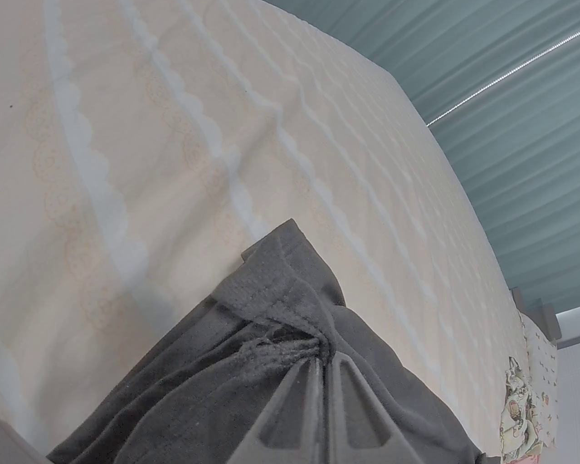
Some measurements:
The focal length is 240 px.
How much greater is the camera distance to point (426, 95) than to point (438, 413)?
[A] 1058 mm
[B] 5415 mm
[C] 3142 mm
[D] 1823 mm
[A]
Compare point (190, 136) with point (453, 259): which one is closer to the camera?
[A] point (453, 259)
[B] point (190, 136)
[B]
I want to know how far point (316, 22) is from the camera.
[A] 1450 mm
[B] 922 mm
[A]
Not the pixel distance, the real one: how far is point (316, 22) from point (129, 336)?
[A] 11879 mm
[B] 6741 mm
[C] 3825 mm
[D] 2170 mm
[D]
Do you think point (129, 336) or point (192, 272) is closer to the camera?
[A] point (192, 272)
[B] point (129, 336)
[B]
